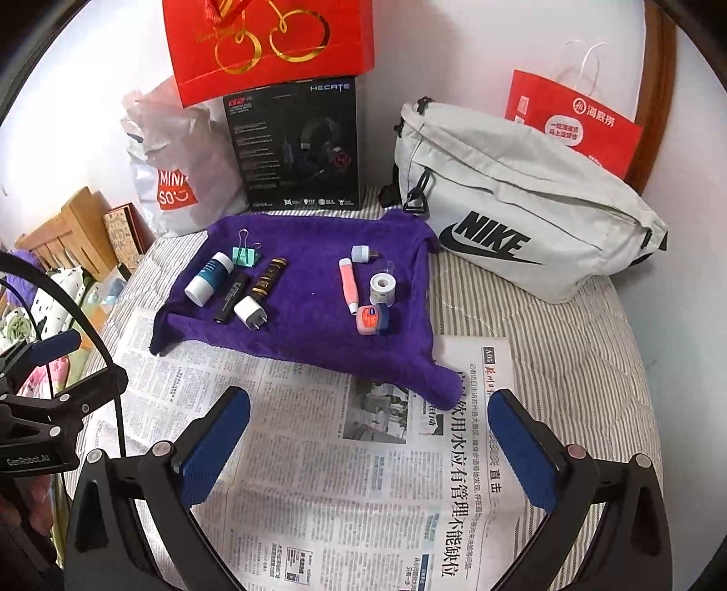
Less than 20 inches from the camera: is that where the spot at pixel <317, 416> is? Answer: Yep
Which would the camera see as farther away: the spot at pixel <212, 263> or the spot at pixel <424, 313>? Answer: spot at pixel <212, 263>
Give the 3D distance separating the spot at pixel <279, 383> and the spot at pixel <338, 72>. Use inches. Answer: 15.4
Does the spot at pixel <279, 383> fall at a range of less than 7.5 inches from the camera? Answer: Nope
what depth is the spot at pixel <409, 407> at
Use inches. Answer: 10.3
In the actual world, the spot at pixel <317, 416> is how far from the spot at pixel <409, 407>, in inches? Answer: 3.6
whats closer to the camera the spot at pixel <338, 72> or the spot at pixel <267, 192> Answer: spot at pixel <338, 72>
